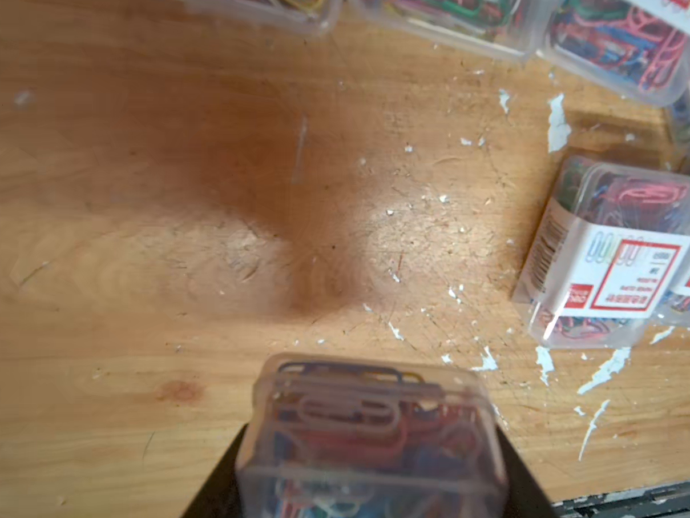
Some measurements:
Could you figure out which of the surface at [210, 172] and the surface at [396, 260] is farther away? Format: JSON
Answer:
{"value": "surface at [396, 260]"}
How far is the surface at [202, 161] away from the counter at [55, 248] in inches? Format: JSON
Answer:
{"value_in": 2.1}
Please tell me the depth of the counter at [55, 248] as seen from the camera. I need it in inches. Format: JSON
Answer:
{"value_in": 5.0}
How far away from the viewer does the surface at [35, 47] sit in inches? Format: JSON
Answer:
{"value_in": 4.0}
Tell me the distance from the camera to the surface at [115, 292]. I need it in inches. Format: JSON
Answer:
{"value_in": 5.5}
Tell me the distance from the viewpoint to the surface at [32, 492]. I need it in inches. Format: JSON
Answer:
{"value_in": 7.1}
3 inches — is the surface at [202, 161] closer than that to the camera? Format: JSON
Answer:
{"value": false}
